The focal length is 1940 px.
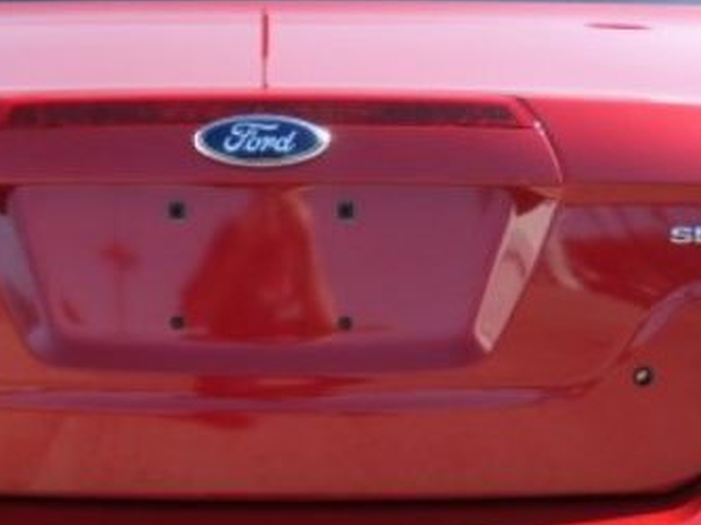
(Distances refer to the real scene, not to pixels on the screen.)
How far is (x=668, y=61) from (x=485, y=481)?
68cm

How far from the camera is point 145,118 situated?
8.17ft

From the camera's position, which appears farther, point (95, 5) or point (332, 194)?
point (95, 5)

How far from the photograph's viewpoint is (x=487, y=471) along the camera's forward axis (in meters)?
2.51

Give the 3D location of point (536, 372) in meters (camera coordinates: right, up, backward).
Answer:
(0.24, -0.14, -2.51)

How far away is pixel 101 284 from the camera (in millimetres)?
2473

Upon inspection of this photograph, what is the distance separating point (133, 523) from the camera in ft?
8.16

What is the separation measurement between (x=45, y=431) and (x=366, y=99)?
0.60 m

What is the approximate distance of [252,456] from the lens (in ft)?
8.16

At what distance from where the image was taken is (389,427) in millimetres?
2491

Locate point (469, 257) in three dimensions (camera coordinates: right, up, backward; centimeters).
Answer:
(15, 1, -248)

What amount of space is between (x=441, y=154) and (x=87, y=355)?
0.52m

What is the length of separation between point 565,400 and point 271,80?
567 millimetres

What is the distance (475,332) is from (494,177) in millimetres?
200

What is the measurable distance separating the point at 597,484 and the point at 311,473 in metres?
0.37

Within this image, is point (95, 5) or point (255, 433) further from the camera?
point (95, 5)

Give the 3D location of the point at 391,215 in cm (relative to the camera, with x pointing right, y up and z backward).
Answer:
(5, 6, -247)

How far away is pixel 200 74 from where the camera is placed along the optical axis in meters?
2.59

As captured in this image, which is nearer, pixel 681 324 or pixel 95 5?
pixel 681 324

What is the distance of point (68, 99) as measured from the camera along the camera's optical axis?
252 centimetres

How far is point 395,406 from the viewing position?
8.16ft
